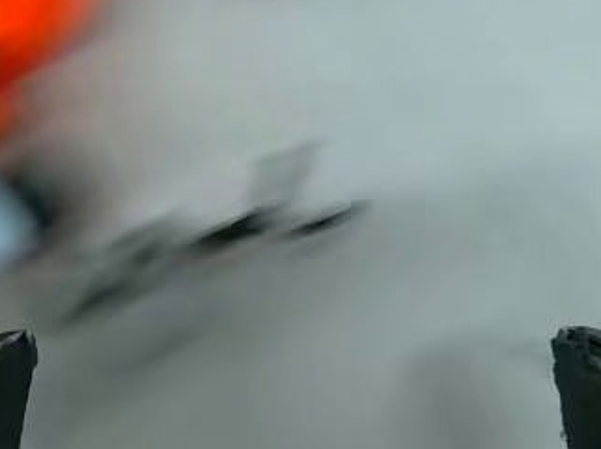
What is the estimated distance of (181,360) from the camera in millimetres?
134

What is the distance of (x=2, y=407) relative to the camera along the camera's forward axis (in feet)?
0.275

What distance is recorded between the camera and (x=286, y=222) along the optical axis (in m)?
0.162

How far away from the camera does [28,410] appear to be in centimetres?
11.1

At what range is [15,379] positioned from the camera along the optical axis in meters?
0.089

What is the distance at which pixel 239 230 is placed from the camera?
15.7 centimetres

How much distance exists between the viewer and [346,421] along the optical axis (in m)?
0.138

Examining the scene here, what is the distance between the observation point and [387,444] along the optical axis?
0.136m
